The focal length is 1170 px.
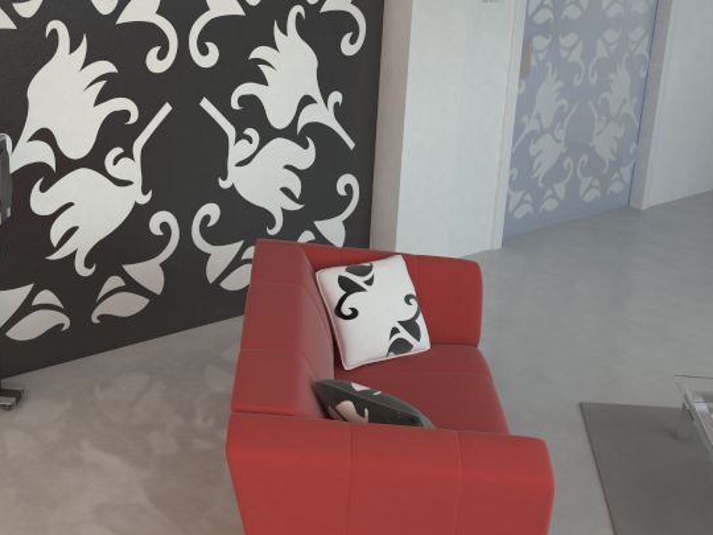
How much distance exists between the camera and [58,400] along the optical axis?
4876mm

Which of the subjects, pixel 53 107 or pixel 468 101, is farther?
pixel 468 101

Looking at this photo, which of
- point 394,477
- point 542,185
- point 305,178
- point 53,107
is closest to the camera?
point 394,477

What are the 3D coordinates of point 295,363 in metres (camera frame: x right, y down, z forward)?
(-0.19, 0.30, 3.61)

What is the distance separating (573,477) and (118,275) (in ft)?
7.24

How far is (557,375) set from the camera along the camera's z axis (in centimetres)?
537

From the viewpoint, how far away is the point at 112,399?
194 inches

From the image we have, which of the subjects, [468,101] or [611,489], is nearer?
[611,489]

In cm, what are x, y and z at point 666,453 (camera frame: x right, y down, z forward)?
(125, 75, 470)

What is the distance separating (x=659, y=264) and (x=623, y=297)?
2.20ft

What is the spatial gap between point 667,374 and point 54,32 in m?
3.11

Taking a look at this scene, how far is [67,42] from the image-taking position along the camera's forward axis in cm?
479

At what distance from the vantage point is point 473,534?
10.9 ft

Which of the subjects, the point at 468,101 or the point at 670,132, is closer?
the point at 468,101

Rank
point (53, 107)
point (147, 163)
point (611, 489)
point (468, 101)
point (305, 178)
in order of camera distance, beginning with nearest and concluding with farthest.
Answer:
point (611, 489) < point (53, 107) < point (147, 163) < point (305, 178) < point (468, 101)

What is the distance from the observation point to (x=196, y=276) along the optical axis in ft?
18.3

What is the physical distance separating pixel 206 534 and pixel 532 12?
13.1ft

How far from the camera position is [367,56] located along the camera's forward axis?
19.4 ft

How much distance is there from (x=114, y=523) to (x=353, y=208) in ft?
8.43

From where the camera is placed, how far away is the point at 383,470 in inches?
126

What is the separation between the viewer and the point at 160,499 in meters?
4.19

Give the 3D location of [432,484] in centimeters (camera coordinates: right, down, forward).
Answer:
(21, 60, 321)

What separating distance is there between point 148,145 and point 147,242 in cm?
45
